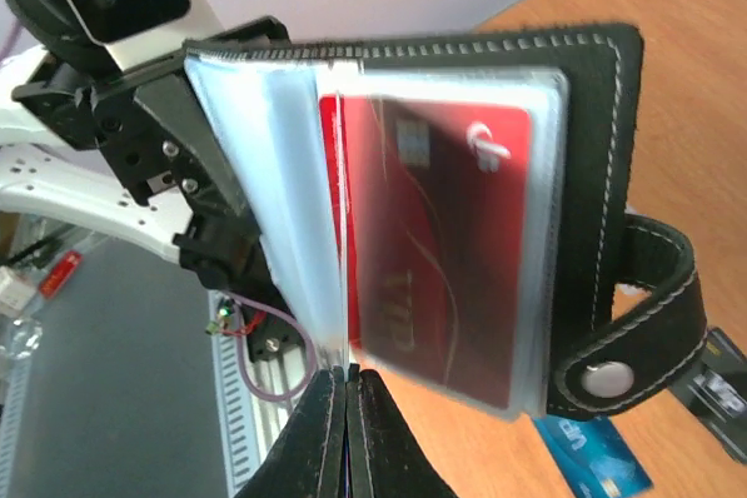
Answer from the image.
Is the black card seen at <712, 389> lost if only the left half of the frame is kept?
[1] no [2] yes
2
In a NumPy image array indexed as img[row, col] with row 0 at the top, is the row index of the black card seen at <712, 389> smaller than that of the blue card seen at <601, 468>?
[1] yes [2] no
1
Before grasping, the arm should get the blue card seen at <601, 468> into the image centre. Should the camera yaw right or left?
[1] left [2] right
2
To group a napkin with the black card seen at <712, 389>, which side of the photo, left or right, should it be placed on?
[1] right [2] left
1
